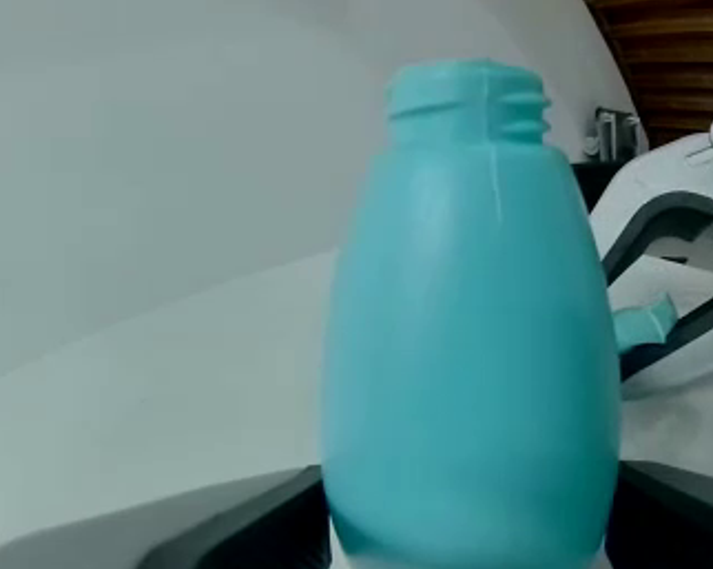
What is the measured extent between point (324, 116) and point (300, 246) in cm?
44.4

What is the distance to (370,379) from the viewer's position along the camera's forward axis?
0.195ft

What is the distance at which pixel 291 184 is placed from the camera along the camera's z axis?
3.688ft

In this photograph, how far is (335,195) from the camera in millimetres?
1199

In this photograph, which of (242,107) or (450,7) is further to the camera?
(450,7)

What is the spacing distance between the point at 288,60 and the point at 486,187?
1.200 m

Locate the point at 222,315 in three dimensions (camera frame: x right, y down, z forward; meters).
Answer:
(-0.146, 0.032, 0.375)

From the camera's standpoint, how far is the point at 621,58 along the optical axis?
1686mm

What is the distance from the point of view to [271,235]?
1.141 m

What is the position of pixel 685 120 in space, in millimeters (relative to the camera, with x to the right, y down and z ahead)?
(2529, -1466, 1704)

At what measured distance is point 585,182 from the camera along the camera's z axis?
3.244ft

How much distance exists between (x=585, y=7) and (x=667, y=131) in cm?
142.9

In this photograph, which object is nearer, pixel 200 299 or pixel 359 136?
pixel 200 299

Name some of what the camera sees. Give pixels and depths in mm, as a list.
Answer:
- teal spray bottle (472, 348): 50 mm

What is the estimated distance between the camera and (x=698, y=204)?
90 millimetres

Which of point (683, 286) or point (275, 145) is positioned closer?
point (683, 286)

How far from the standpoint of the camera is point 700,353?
8.2 cm

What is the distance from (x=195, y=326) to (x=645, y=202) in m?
0.397
